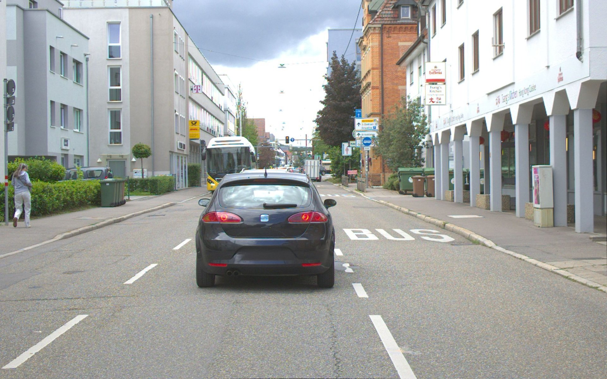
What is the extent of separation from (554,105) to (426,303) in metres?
19.2

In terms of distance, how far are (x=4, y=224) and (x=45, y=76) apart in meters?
27.9

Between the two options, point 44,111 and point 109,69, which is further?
point 109,69

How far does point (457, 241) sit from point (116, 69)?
5002cm

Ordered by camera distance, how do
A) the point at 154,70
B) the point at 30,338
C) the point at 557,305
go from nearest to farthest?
the point at 30,338, the point at 557,305, the point at 154,70

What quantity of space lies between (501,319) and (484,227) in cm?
1419

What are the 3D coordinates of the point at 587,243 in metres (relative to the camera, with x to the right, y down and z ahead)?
(5.54, 1.11, 21.00)

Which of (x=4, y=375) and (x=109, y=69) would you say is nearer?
(x=4, y=375)

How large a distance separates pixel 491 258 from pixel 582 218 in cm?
880

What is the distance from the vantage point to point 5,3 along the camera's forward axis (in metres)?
44.6

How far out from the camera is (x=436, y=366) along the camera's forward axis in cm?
840

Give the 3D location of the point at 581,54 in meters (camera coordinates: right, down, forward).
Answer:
(5.87, -2.73, 22.71)

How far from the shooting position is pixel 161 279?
14.8 metres

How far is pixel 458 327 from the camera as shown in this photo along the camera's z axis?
10404mm

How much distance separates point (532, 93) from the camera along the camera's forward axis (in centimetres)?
2833

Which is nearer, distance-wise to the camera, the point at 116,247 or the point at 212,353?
the point at 212,353

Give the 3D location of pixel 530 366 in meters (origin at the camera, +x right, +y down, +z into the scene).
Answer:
(1.77, 1.39, 8.38)

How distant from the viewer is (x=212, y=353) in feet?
29.0

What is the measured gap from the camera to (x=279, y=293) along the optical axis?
1287 centimetres

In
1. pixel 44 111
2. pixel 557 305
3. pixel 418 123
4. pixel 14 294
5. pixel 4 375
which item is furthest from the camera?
pixel 418 123

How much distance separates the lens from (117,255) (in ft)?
62.8

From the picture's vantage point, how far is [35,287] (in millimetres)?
14559

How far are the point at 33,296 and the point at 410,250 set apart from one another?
840 centimetres
